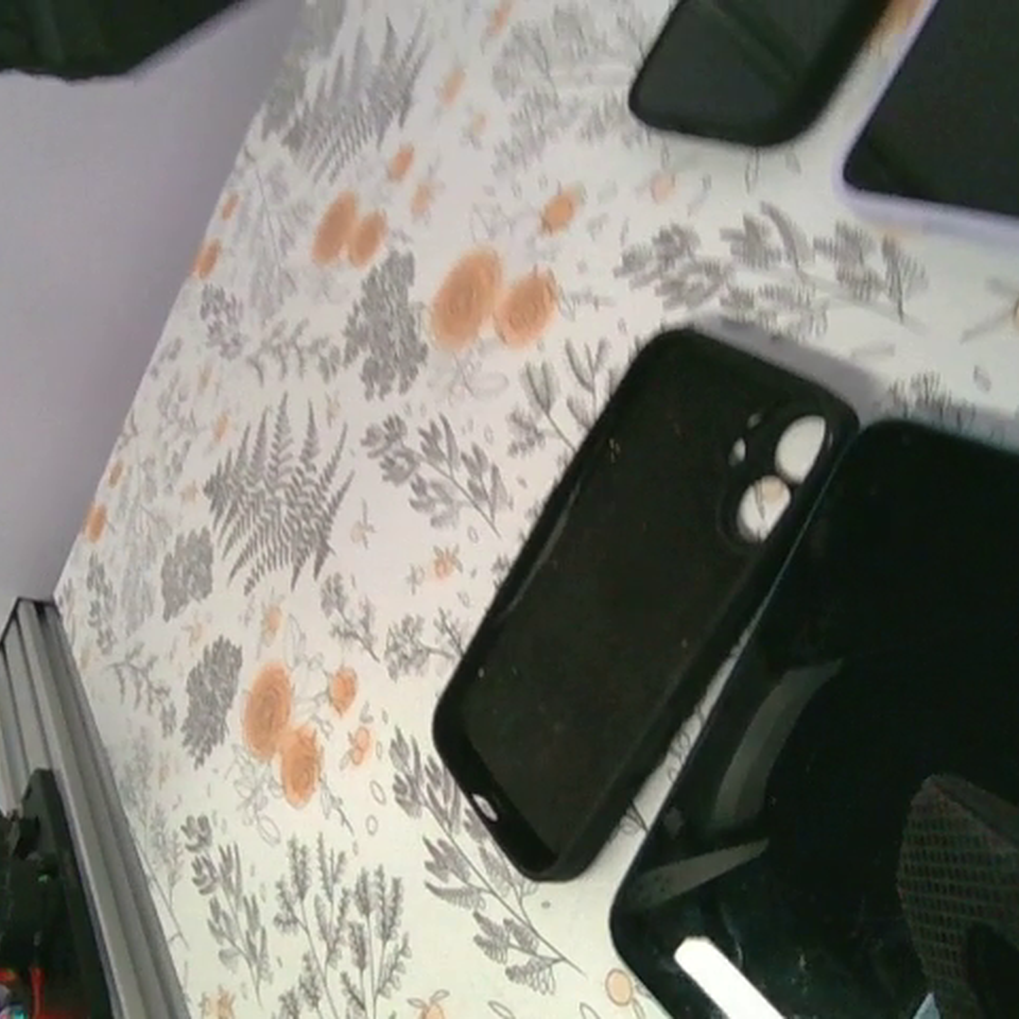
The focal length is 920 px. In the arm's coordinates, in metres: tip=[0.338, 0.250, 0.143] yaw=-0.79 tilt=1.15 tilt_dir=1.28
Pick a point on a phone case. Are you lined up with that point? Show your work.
Phone case: pixel (735, 355)
Going straight down, the gripper lands at: (967, 910)
Offset right in the image ≈ -0.024 m
Offset up in the image ≈ 0.139 m
Image right, in the arm's axes = (cos(yaw), sin(yaw)) = (cos(-0.79), sin(-0.79)) = (0.704, -0.710)
Image up, in the arm's axes = (-sin(yaw), cos(yaw)) = (0.710, 0.704)
Move = offset right × image right + offset up × image up = -0.024 × (0.704, -0.710) + 0.139 × (0.710, 0.704) = (0.082, 0.115) m
New position = tip + move = (0.338, 0.250) + (0.082, 0.115) = (0.420, 0.365) m
Length of the move = √(0.082² + 0.115²) = 0.141 m
Lined up (within 0.02 m)? 0.141 ≥ 0.02, so no
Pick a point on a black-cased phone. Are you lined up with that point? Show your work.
Black-cased phone: pixel (748, 58)
Going straight down, the gripper lands at: (967, 910)
Offset right in the image ≈ 0.000 m
Offset up in the image ≈ 0.231 m
Image right, in the arm's axes = (cos(yaw), sin(yaw)) = (cos(-0.79), sin(-0.79)) = (0.704, -0.710)
Image up, in the arm's axes = (-sin(yaw), cos(yaw)) = (0.710, 0.704)
Move = offset right × image right + offset up × image up = 0.000 × (0.704, -0.710) + 0.231 × (0.710, 0.704) = (0.164, 0.163) m
New position = tip + move = (0.338, 0.250) + (0.164, 0.163) = (0.502, 0.413) m
Length of the move = √(0.164² + 0.163²) = 0.231 m
Lined up (within 0.02 m)? 0.231 ≥ 0.02, so no
